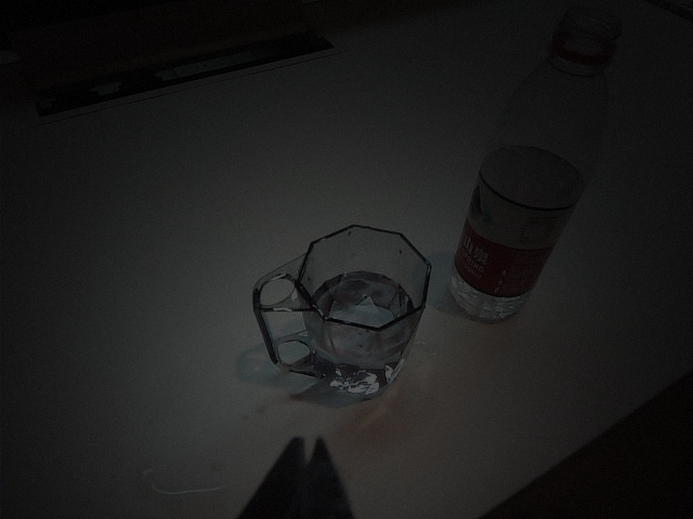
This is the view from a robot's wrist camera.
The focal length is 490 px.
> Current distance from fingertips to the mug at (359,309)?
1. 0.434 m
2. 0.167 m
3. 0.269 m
3. 0.269 m
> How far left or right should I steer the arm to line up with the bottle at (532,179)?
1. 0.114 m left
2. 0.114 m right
2. 0.114 m right
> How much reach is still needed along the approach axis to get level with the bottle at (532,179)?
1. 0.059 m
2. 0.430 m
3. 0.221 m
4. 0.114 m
3. 0.221 m
